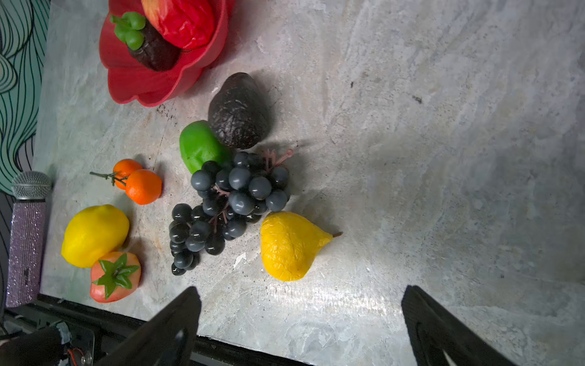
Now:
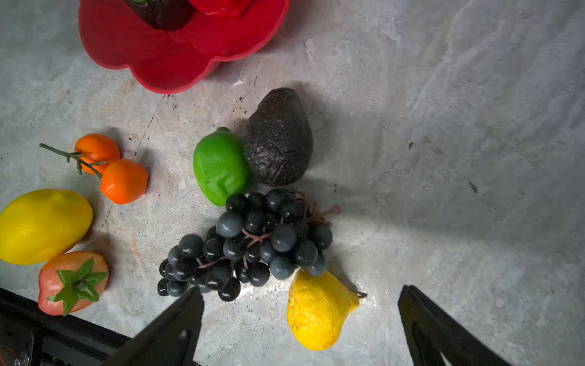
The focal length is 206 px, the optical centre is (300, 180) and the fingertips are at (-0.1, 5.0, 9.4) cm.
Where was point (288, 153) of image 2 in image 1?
[235, 111]
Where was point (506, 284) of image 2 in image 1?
[479, 182]
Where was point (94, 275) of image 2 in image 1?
[128, 267]
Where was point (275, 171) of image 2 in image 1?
[230, 130]
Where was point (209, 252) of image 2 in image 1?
[196, 216]
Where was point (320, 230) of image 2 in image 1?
[275, 170]
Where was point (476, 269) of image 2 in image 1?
[443, 176]
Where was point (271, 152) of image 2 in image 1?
[222, 114]
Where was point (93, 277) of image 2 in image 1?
[127, 268]
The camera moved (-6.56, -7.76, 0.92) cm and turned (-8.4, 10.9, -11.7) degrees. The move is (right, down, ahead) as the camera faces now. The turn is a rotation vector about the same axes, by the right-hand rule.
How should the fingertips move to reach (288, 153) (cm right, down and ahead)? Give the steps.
Same point in image 1: (235, 111)
Lens distortion: small
Without the rotation = (235, 111) rotated by (8.4, -10.9, 11.7) degrees = (204, 50)
Disparity in y = 50 - 153 = -103 px
Pixels from centre = 50 - 180 = -130 px
Depth = (focal length * move down - pixels from centre * move ahead) / disparity = (206 * (-7.76) - (-130) * 0.92) / (-103) = (-1598.56 - (-119.6)) / (-103) = -1478.96 / (-103) = 14.4 cm
Right of the camera = (x - centre x) * depth / focal length = (288 - 300) * 14.4 / 206 = -0.8 cm
Down from the camera = (y - centre y) * depth / focal length = (153 - 180) * 14.4 / 206 = -1.9 cm
Offset = (right, down, depth) - fingertips = (-0.8, -1.9, 14.4) - (-0.1, 5.0, 9.4) = (-0.7, -6.9, 5.0) cm
Would the fingertips close on that exact spot? no
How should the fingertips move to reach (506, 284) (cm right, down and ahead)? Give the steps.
Same point in image 1: (479, 182)
Lens distortion: small
Without the rotation = (479, 182) rotated by (8.4, -10.9, 11.7) degrees = (419, 182)
Disparity in y = 182 - 284 = -102 px
Pixels from centre = 182 - 180 = 2 px
Depth = (focal length * move down - pixels from centre * move ahead) / disparity = (206 * (-7.76) - 2 * 0.92) / (-102) = (-1598.56 - 1.84) / (-102) = -1600.4 / (-102) = 15.7 cm
Right of the camera ≈ 15.7 cm
Down from the camera ≈ 7.5 cm
Offset = (right, down, depth) - fingertips = (15.7, 7.5, 15.7) - (-0.1, 5.0, 9.4) = (15.8, 2.5, 6.3) cm
Would the fingertips close on that exact spot? no
